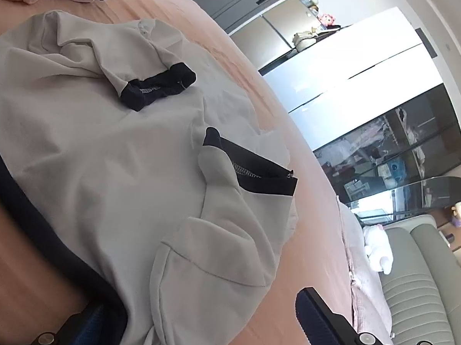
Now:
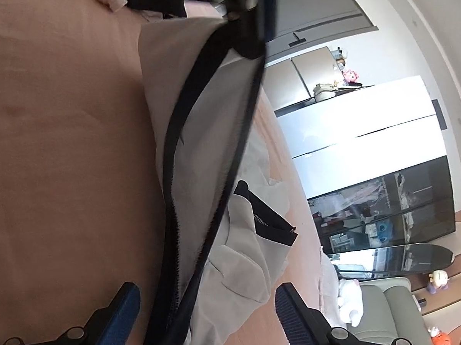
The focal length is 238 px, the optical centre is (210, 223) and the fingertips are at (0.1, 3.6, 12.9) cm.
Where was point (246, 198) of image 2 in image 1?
[218, 147]
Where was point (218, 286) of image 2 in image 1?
[200, 277]
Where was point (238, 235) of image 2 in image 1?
[218, 197]
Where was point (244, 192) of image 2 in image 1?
[215, 141]
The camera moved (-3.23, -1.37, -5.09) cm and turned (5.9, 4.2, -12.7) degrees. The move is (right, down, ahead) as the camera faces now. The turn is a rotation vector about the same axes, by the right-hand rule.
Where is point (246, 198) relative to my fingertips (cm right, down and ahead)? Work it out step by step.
Match in image 1: (218, 147)
Lens distortion: small
Corrected for the turn = (218, 147) rotated by (-5.9, -4.2, 12.7) degrees = (214, 175)
Disparity in x = 214 - 246 = -32 px
Pixels from centre = 214 - 210 = 4 px
Depth = (focal length * move right - pixels from centre * move ahead) / disparity = (238 * (-3.23) - 4 * (-5.09)) / (-32) = (-768.74 - (-20.36)) / (-32) = -748.38 / (-32) = 23.4 cm
Right of the camera = (x - centre x) * depth / focal length = (246 - 210) * 23.4 / 238 = 3.5 cm
Down from the camera = (y - centre y) * depth / focal length = (198 - 223) * 23.4 / 238 = -2.5 cm
From the fingertips = (right, down, depth) - fingertips = (3.5, -2.5, 23.4) - (0.1, 3.6, 12.9) = (3.4, -6.1, 10.5) cm
If I closed now, would that point be between the fingertips? no
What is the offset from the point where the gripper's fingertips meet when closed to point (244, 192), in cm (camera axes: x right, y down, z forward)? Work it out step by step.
Match in image 1: (215, 141)
Lens distortion: small
Corrected for the turn = (215, 141) rotated by (-5.9, -4.2, 12.7) degrees = (212, 169)
Disparity in x = 212 - 244 = -32 px
Pixels from centre = 212 - 210 = 2 px
Depth = (focal length * move right - pixels from centre * move ahead) / disparity = (238 * (-3.23) - 2 * (-5.09)) / (-32) = (-768.74 - (-10.18)) / (-32) = -758.56 / (-32) = 23.7 cm
Right of the camera = (x - centre x) * depth / focal length = (244 - 210) * 23.7 / 238 = 3.4 cm
Down from the camera = (y - centre y) * depth / focal length = (192 - 223) * 23.7 / 238 = -3.1 cm
From the fingertips = (right, down, depth) - fingertips = (3.4, -3.1, 23.7) - (0.1, 3.6, 12.9) = (3.3, -6.7, 10.8) cm
If I closed now, would that point be between the fingertips? no
